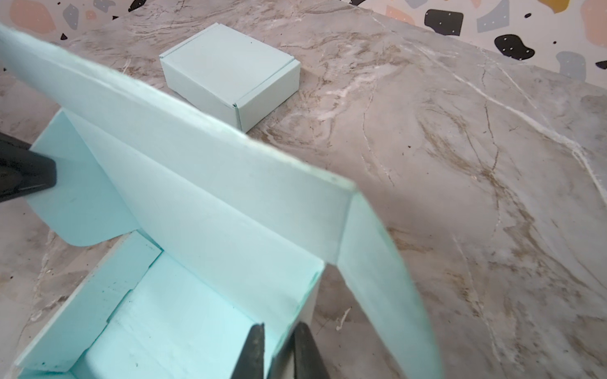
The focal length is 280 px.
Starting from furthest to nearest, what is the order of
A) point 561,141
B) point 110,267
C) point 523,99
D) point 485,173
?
point 523,99, point 561,141, point 485,173, point 110,267

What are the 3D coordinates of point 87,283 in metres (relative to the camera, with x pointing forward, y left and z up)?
(0.186, 0.154, -0.063)

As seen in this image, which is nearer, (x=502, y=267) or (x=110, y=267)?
(x=110, y=267)

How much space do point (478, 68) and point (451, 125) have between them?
11.6 centimetres

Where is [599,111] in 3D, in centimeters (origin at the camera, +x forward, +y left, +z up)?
(33.1, -32.1, 8.1)

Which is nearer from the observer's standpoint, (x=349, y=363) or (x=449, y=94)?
(x=349, y=363)

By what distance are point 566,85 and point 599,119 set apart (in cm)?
5.7

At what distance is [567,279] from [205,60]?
0.398m

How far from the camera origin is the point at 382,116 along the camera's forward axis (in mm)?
331

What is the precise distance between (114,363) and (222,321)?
82 mm

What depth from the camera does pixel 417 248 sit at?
245 mm

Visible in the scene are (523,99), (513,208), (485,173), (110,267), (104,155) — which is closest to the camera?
(104,155)

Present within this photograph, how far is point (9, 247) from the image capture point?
24.4 cm

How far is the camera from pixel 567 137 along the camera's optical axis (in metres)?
0.311

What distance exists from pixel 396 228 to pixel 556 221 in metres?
0.134

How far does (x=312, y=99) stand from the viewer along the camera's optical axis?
350 mm

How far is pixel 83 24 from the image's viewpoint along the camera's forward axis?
0.508m

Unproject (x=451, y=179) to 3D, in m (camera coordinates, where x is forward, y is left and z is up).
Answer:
(0.283, -0.142, 0.010)

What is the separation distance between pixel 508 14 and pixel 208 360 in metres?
0.509

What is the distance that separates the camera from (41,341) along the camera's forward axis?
0.566 ft

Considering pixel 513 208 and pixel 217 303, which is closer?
pixel 217 303

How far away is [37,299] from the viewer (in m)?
0.220

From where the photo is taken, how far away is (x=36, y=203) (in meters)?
0.133
